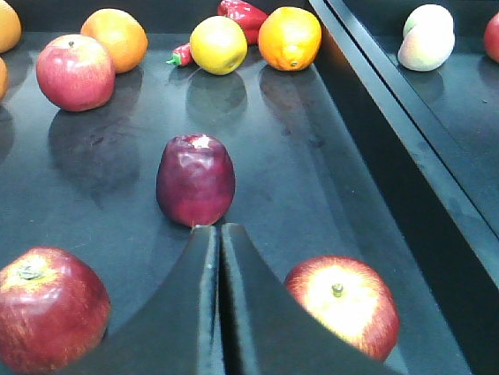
Tell me the distance from the viewpoint to the red-and-yellow apple at <343, 305>.
=> 275 millimetres
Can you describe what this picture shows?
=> A dark gripper reaches over a dark surface with apples, orange and yellow fruits, a red pepper and a dark red fruit spread out on it.
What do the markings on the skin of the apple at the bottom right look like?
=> It has red streaks over a pale yellow background.
How far must the end effector move forward until its tips are level with the red apple at <49, 309>?
=> 115 millimetres
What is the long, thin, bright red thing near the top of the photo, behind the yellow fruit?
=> It looks like a red chili pepper.
How much further along its pointing direction must the tool tip go to reach the level of the maroon apple at <195, 179>?
=> 241 millimetres
